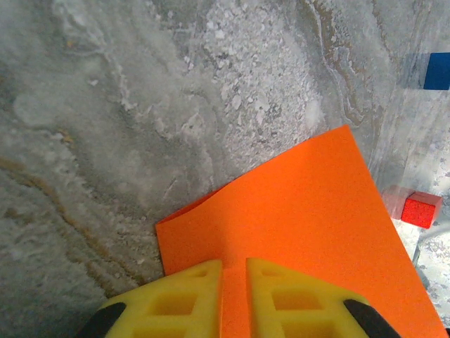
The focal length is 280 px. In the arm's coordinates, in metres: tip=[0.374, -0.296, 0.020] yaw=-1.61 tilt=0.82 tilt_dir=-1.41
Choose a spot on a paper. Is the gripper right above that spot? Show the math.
Paper: at (302, 225)
Spot straight below the gripper: (232, 273)
Error right in the image ~ 0.039 m
Error up in the image ~ 0.004 m
Image right, in the arm's axes = (cos(yaw), sin(yaw)) = (cos(-1.61), sin(-1.61)) = (-0.039, -0.999)
Image up, in the arm's axes = (-sin(yaw), cos(yaw)) = (0.999, -0.039)
Move = error right * image right + error up * image up = 0.039 * (-0.039, -0.999) + 0.004 * (0.999, -0.039) = (0.002, -0.039) m
Target = tip + move = (0.374, -0.296) + (0.002, -0.039) = (0.376, -0.335) m
Distance to move = sqrt(0.002**2 + (-0.039)**2) = 0.039 m
Lined up (within 0.02 m)? 0.039 >= 0.02, so no
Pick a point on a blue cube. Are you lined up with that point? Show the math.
Blue cube: at (436, 70)
Spot straight below the gripper: (232, 273)
Error right in the image ~ 0.260 m
Error up in the image ~ 0.070 m
Image right, in the arm's axes = (cos(yaw), sin(yaw)) = (cos(-1.61), sin(-1.61)) = (-0.039, -0.999)
Image up, in the arm's axes = (-sin(yaw), cos(yaw)) = (0.999, -0.039)
Move = error right * image right + error up * image up = 0.260 * (-0.039, -0.999) + 0.070 * (0.999, -0.039) = (0.060, -0.262) m
Target = tip + move = (0.374, -0.296) + (0.060, -0.262) = (0.434, -0.558) m
Distance to move = sqrt(0.060**2 + (-0.262)**2) = 0.269 m
Lined up (within 0.02 m)? 0.269 >= 0.02, so no
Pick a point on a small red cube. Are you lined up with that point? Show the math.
Small red cube: at (420, 209)
Spot straight below the gripper: (232, 273)
Error right in the image ~ 0.308 m
Error up in the image ~ -0.081 m, after correcting for the viewing angle (in raw pixels, the point is above the landing spot)
Image right, in the arm's axes = (cos(yaw), sin(yaw)) = (cos(-1.61), sin(-1.61)) = (-0.039, -0.999)
Image up, in the arm's axes = (-sin(yaw), cos(yaw)) = (0.999, -0.039)
Move = error right * image right + error up * image up = 0.308 * (-0.039, -0.999) + (-0.081) * (0.999, -0.039) = (-0.093, -0.305) m
Target = tip + move = (0.374, -0.296) + (-0.093, -0.305) = (0.281, -0.601) m
Distance to move = sqrt((-0.093)**2 + (-0.305)**2) = 0.319 m
Lined up (within 0.02 m)? 0.319 >= 0.02, so no
